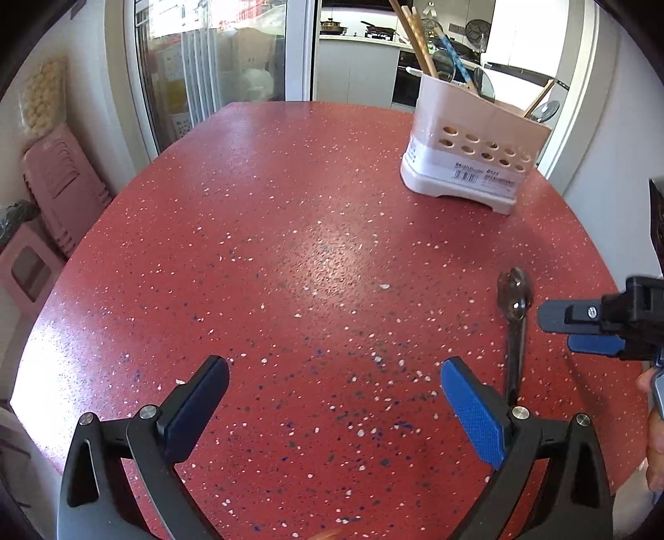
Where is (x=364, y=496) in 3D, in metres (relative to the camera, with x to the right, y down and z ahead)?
(0.016, 0.115, 0.103)

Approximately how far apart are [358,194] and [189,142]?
0.333m

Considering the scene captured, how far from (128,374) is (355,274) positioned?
18.7 centimetres

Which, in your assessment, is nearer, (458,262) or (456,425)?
(456,425)

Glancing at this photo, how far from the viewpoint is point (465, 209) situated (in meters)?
0.258

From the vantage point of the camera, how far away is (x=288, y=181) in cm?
26.4

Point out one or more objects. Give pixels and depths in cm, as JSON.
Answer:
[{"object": "spoons", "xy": [513, 324], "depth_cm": 16.4}, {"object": "pale utensil holder", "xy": [473, 153], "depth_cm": 21.3}]

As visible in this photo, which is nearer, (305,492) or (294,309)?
(305,492)

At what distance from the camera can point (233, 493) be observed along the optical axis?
0.321 ft

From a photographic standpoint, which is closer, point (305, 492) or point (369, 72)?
point (305, 492)

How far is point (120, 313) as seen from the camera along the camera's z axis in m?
0.155

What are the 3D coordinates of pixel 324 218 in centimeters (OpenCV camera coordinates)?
(-1.0, -6.0, 22.9)

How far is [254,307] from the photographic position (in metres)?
0.170

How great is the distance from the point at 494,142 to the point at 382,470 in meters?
0.295

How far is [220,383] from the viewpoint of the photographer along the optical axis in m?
0.093

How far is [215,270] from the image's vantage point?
0.613 ft

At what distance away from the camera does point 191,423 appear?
68 millimetres

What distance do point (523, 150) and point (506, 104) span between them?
3.20 inches
